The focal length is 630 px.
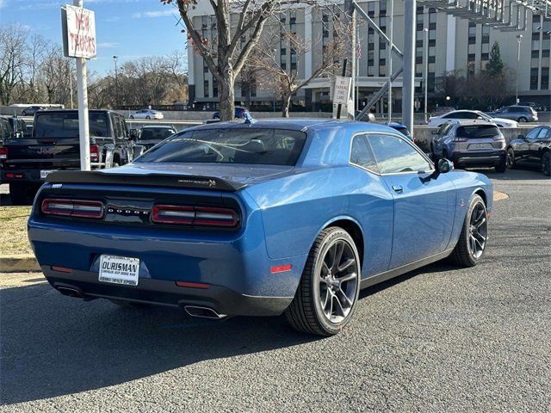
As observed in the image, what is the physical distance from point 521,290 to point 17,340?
179 inches

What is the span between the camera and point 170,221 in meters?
4.13

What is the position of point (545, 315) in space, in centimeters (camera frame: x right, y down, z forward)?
(228, 92, 532)

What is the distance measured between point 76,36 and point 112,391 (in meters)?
6.46

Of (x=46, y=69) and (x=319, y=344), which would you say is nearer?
(x=319, y=344)

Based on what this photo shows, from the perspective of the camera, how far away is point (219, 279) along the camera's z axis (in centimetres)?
396

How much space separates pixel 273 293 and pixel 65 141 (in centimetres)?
865

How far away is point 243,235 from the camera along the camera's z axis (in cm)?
390

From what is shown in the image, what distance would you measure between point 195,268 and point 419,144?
24.1 metres

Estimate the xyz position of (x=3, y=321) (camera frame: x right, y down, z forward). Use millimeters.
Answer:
(-2285, 964, 5289)

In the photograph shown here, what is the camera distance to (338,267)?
4.80 metres

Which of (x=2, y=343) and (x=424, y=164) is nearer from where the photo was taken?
(x=2, y=343)

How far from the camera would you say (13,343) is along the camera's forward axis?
473 centimetres

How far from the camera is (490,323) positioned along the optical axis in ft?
16.6

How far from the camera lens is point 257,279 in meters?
4.02

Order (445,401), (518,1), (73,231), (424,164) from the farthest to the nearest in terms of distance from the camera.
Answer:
1. (518,1)
2. (424,164)
3. (73,231)
4. (445,401)

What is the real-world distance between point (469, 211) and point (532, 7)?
15.7 m

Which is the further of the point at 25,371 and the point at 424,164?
the point at 424,164

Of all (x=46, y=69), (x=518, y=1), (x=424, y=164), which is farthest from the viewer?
(x=46, y=69)

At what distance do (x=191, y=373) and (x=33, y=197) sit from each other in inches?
372

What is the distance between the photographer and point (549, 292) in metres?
6.02

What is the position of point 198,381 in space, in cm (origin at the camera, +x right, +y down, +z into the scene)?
(-48, 110, 395)

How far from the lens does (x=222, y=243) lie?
12.8ft
